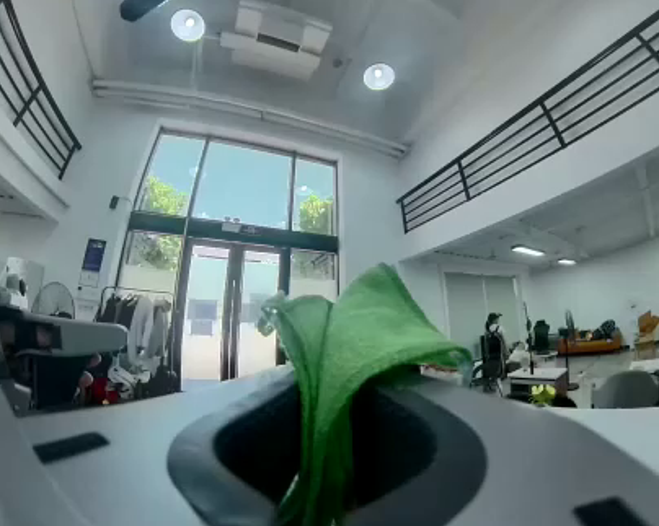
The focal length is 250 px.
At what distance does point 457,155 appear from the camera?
3.469m

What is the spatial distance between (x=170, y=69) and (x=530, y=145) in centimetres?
604.4

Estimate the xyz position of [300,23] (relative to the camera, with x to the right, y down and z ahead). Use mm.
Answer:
(-423, -3436, 2591)

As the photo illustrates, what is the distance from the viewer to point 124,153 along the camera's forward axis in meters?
3.017

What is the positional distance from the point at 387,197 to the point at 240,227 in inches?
112.97

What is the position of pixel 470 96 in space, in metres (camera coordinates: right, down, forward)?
(2.315, -2.679, 3.143)

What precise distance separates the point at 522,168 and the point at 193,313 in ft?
15.868

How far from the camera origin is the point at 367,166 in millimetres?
4758

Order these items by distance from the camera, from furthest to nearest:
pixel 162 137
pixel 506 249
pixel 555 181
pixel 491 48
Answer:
pixel 506 249 → pixel 162 137 → pixel 491 48 → pixel 555 181

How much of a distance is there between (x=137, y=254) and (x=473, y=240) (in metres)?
5.610

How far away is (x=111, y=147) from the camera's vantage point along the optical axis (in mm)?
2938

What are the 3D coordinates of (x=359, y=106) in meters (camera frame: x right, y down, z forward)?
(0.658, -3.400, 4.697)

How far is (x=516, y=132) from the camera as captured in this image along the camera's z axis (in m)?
2.453

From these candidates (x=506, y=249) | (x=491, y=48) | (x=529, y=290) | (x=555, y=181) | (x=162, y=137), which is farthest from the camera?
(x=529, y=290)

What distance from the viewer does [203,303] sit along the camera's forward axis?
11.095ft

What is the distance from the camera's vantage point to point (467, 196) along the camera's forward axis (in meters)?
3.259

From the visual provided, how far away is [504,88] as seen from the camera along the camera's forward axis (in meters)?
2.553

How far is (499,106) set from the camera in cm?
266.8

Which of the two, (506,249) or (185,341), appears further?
(506,249)

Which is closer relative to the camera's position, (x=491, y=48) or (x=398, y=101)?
(x=491, y=48)

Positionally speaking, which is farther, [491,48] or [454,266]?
[454,266]

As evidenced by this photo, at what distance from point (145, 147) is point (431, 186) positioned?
16.061ft

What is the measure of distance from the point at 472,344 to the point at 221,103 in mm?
6781
